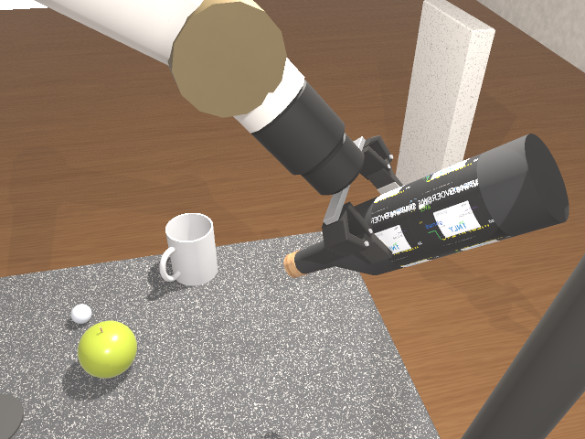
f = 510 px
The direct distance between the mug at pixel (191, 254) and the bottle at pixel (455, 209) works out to fifty-two centimetres.
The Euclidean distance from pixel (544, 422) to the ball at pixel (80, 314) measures sixty-eight centimetres.
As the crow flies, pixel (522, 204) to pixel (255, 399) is forty-seven centimetres.
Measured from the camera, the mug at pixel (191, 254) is eighty-four centimetres away.
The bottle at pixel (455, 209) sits forty-three centimetres from the camera.
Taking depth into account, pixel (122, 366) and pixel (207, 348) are thirteen centimetres apart.
